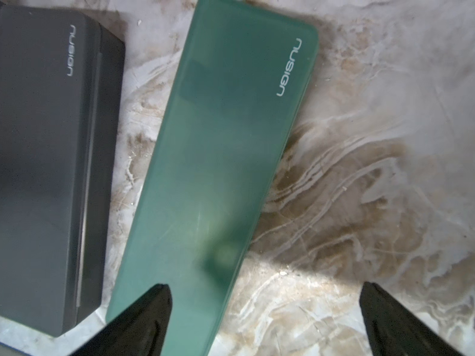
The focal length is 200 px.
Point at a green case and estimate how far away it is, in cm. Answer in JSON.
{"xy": [250, 50], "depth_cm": 10.3}
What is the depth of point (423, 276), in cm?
12.1
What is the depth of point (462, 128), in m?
0.113
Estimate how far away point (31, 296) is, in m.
0.135
